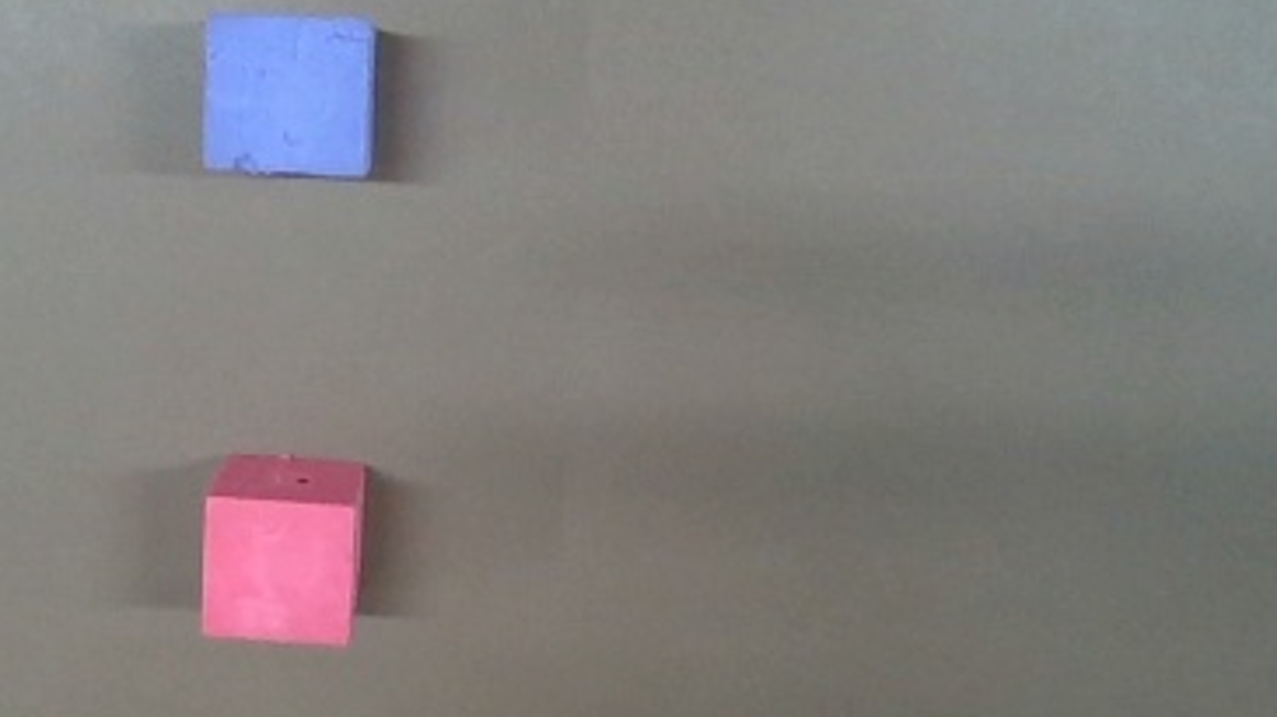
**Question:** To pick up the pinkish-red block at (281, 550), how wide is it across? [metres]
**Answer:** 0.064 metres

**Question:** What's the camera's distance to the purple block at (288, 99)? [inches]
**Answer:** 20.1 inches

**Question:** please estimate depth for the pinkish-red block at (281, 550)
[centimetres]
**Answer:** 53.8 centimetres

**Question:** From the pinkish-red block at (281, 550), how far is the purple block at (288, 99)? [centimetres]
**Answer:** 17.7 centimetres

